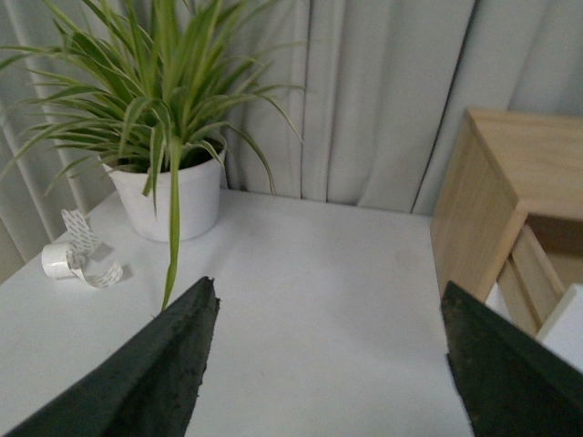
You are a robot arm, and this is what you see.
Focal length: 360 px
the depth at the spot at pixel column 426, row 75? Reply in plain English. Approximately 50.4 centimeters.
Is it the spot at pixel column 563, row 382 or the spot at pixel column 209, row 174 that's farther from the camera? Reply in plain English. I'd go with the spot at pixel column 209, row 174.
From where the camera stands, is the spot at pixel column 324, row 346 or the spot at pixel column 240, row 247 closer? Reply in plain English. The spot at pixel column 324, row 346 is nearer.
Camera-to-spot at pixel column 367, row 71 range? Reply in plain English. Looks like 52.7 centimeters.
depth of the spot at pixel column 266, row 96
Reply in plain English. It's 54.7 centimeters away.
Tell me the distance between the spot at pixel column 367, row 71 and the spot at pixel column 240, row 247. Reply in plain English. About 32.3 centimeters, straight-line.
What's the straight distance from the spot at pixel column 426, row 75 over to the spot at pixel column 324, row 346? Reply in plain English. My estimate is 39.0 centimeters.
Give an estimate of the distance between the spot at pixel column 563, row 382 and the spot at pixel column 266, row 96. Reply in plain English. Roughly 53.8 centimeters.
